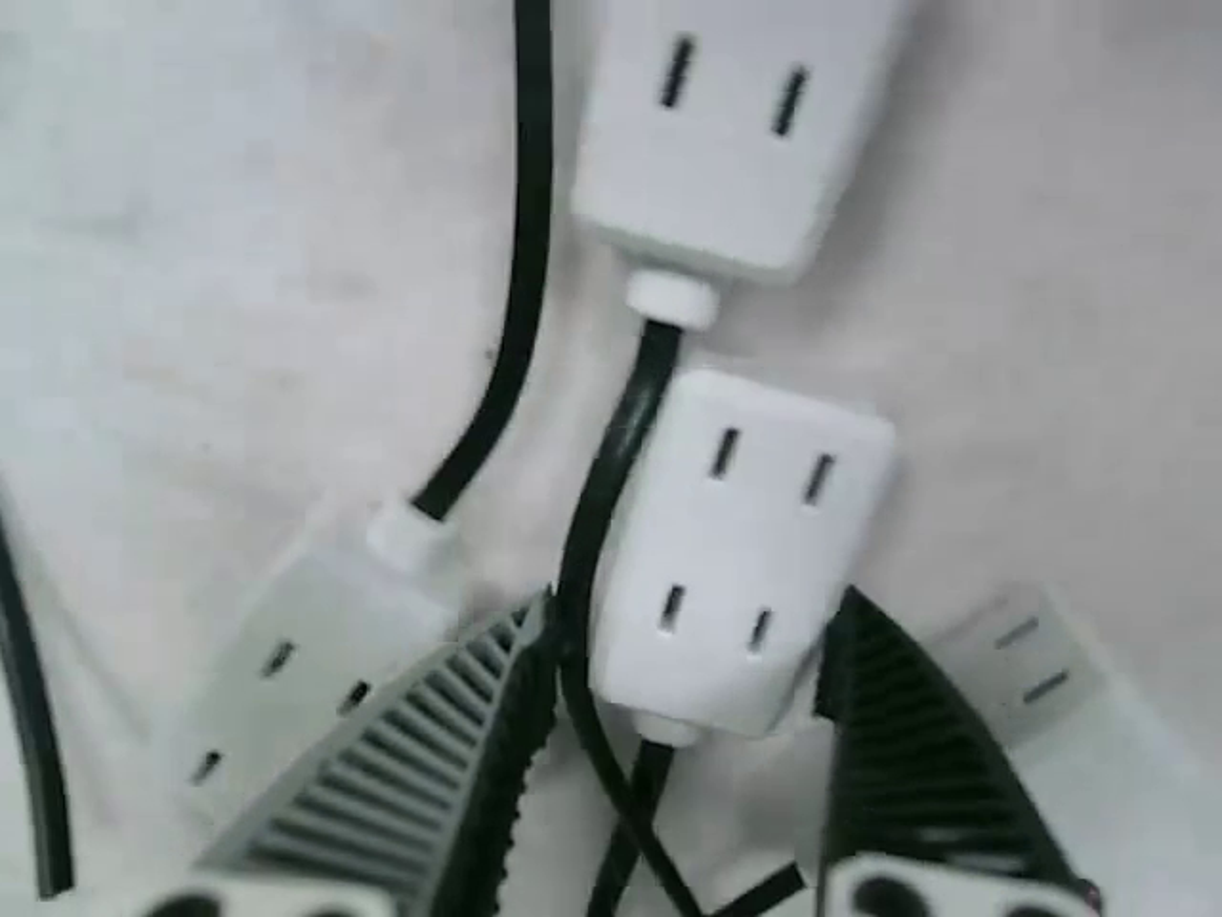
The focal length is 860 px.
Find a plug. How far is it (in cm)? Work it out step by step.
Pixel: (760, 486)
Opposite edges: (623, 525), (835, 604)
Span in pixels = sqrt((835 - 623)^2 + (604 - 525)^2) = 226 px
Real span: about 2.8 cm
Depth = focal length * real span / span in pixels = 860 * 2.8 / 226 = 10.7 cm
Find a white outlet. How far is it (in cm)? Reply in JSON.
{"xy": [340, 616], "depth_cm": 11.5}
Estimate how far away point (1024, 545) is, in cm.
12.7
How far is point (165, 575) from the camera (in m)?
0.140
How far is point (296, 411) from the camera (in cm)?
12.7
